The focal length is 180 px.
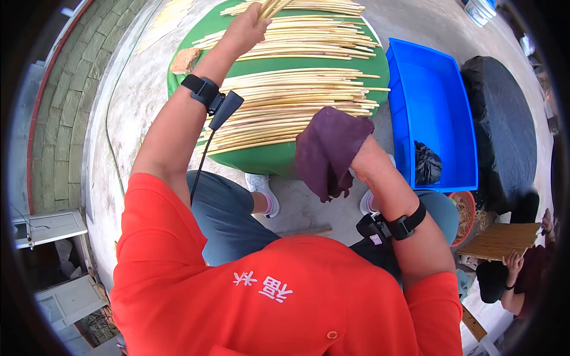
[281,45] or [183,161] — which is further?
[281,45]

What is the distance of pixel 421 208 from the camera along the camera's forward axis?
0.20 m

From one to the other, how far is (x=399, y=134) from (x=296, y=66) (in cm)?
47.4

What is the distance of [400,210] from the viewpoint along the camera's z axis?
20.7 cm

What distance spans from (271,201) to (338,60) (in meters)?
0.56

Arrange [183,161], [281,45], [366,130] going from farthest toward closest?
[281,45]
[183,161]
[366,130]

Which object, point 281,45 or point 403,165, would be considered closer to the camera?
point 281,45

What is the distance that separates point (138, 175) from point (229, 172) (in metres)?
0.61

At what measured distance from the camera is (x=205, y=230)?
1.104 ft

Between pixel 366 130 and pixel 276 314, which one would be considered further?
pixel 366 130

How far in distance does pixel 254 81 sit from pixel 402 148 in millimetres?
599

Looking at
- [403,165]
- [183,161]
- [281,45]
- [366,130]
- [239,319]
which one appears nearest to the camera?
[239,319]

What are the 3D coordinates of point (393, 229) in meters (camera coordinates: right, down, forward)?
(0.158, 0.079, 0.227)

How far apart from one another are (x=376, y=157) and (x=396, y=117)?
59.6 cm

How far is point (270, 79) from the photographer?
514 millimetres

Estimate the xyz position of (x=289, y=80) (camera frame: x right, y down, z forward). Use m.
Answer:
(0.010, -0.293, 0.507)

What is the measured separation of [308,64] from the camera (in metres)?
0.52

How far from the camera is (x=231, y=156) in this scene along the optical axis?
0.56 m

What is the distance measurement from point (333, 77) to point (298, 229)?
587mm

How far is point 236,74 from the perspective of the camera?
21.35 inches

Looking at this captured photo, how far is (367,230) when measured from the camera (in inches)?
9.89

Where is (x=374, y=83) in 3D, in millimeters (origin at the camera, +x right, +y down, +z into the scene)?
(290, -305, 495)

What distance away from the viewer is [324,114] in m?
0.22
